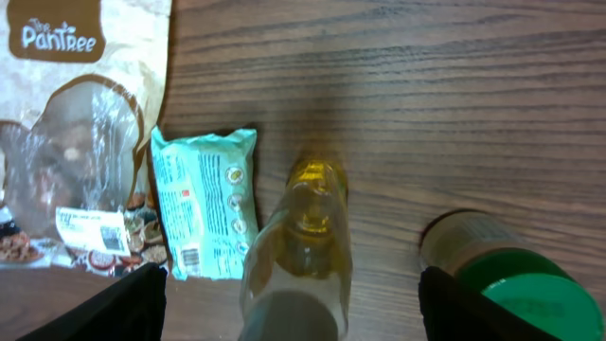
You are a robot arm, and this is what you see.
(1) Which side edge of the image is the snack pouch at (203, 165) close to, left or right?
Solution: Left
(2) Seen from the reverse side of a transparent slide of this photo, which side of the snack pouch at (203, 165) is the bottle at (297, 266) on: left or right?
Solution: Left
